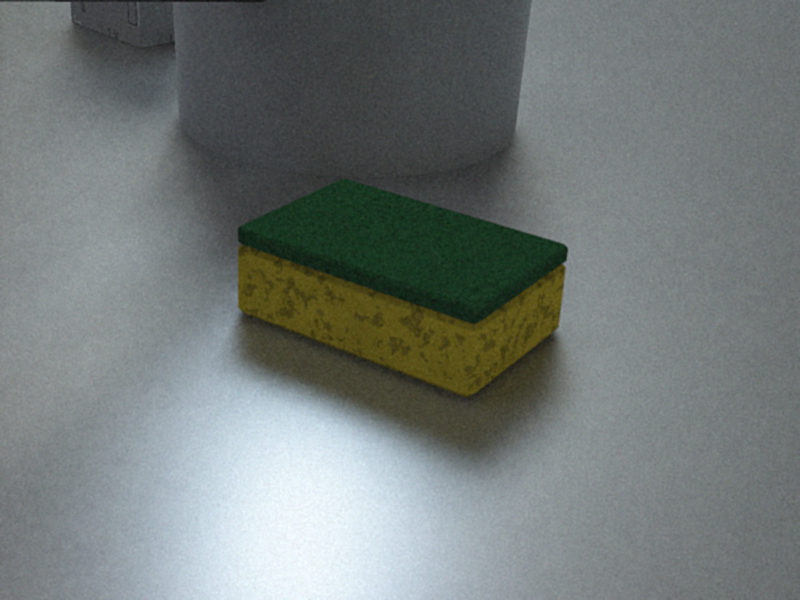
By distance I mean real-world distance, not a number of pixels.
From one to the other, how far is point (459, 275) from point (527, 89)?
1.024 feet

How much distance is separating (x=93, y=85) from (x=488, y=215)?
244 millimetres

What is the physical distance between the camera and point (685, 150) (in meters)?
0.603

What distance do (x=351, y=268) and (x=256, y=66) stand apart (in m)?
0.174

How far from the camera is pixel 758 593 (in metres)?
0.309

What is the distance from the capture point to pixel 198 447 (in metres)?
0.354

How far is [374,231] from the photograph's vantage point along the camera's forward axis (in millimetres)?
417

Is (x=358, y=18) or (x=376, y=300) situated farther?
(x=358, y=18)

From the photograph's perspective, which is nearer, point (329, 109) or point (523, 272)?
point (523, 272)

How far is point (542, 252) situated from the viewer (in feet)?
1.340

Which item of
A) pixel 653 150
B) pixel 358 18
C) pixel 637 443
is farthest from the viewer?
pixel 653 150

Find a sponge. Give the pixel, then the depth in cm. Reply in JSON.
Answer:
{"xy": [402, 283], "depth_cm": 38.3}

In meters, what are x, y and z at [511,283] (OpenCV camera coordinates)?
(0.034, -0.005, 0.386)

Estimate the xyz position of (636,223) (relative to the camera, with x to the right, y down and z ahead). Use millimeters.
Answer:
(97, -31, 518)

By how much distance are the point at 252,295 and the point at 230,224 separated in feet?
0.269

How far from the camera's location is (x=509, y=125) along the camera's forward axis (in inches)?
23.30

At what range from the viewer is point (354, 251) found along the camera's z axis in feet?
1.317

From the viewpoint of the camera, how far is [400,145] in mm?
546
